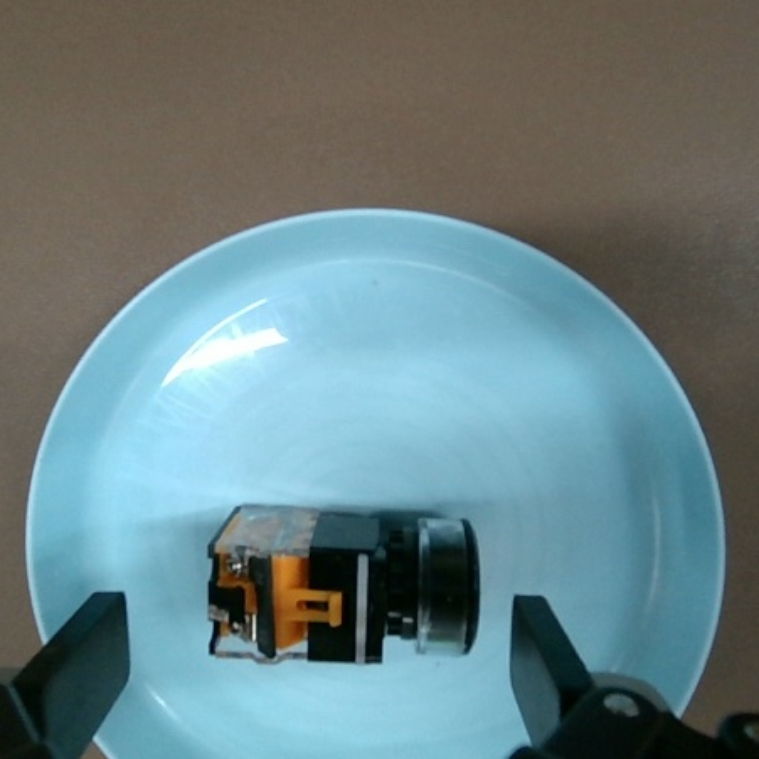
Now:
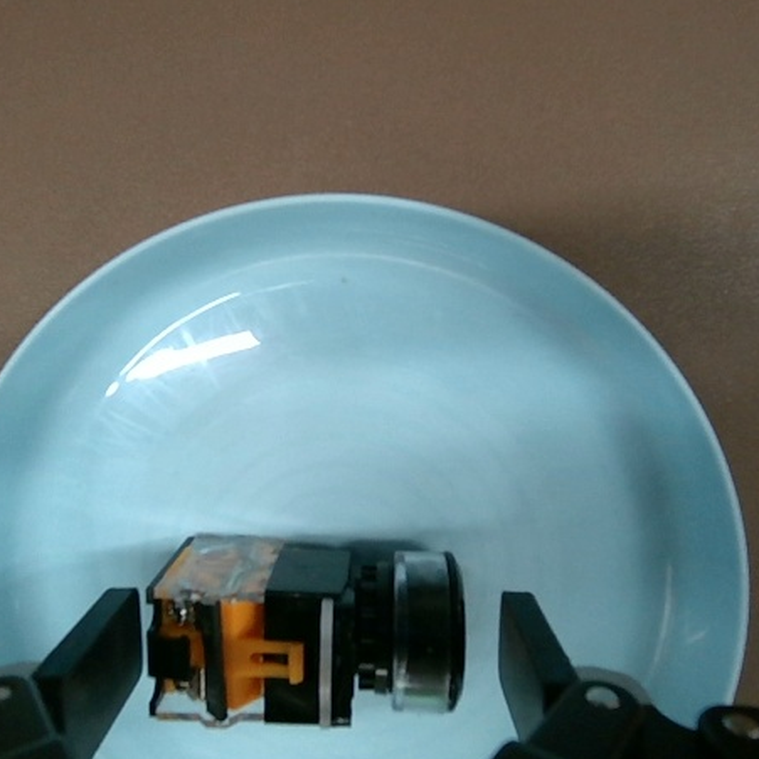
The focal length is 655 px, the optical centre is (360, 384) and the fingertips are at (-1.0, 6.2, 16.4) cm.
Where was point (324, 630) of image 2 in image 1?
[360, 580]
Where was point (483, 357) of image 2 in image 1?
[495, 350]
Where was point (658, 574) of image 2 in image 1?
[648, 542]
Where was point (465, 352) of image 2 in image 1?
[479, 345]
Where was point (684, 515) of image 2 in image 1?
[670, 491]
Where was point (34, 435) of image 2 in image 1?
[104, 417]
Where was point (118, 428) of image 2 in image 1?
[175, 411]
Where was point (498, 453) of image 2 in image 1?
[508, 434]
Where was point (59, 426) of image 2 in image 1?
[124, 410]
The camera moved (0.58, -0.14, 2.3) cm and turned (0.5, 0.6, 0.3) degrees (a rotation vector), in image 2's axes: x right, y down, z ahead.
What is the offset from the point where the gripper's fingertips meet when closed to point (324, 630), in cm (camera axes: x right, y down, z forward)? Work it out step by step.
In image 1: (360, 580)
Lens distortion: small
Corrected for the turn = (360, 580) rotated by (-0.5, -0.6, -0.3) degrees = (354, 586)
Disparity in y = 586 - 630 = -44 px
Pixels from centre = 586 - 384 = 202 px
Depth = (focal length * move down - pixels from centre * move ahead) / disparity = (655 * (-0.14) - 202 * 2.3) / (-44) = (-91.7 - 464.6) / (-44) = -556.3 / (-44) = 12.6 cm
Right of the camera = (x - centre x) * depth / focal length = (324 - 360) * 12.6 / 655 = -0.7 cm
Down from the camera = (y - centre y) * depth / focal length = (630 - 384) * 12.6 / 655 = 4.7 cm
Offset = (right, down, depth) - fingertips = (-0.7, 4.7, 12.6) - (-1.0, 6.2, 16.4) = (0.3, -1.5, -3.8) cm
Is that point where the fingertips would close? maybe
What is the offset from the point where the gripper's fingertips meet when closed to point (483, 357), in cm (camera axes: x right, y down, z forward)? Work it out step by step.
In image 1: (495, 350)
Lens distortion: small
Corrected for the turn = (495, 350) rotated by (-0.5, -0.6, -0.3) degrees = (488, 355)
Disparity in x = 488 - 483 = 5 px, too small to triangulate
Depth by eye ~ 15.2 cm
Right of the camera = (x - centre x) * depth / focal length = (483 - 360) * 15.2 / 655 = 2.9 cm
Down from the camera = (y - centre y) * depth / focal length = (357 - 384) * 15.2 / 655 = -0.6 cm
Offset = (right, down, depth) - fingertips = (2.9, -0.6, 15.2) - (-1.0, 6.2, 16.4) = (3.9, -6.8, -1.2) cm
Is that point where the fingertips would close? no
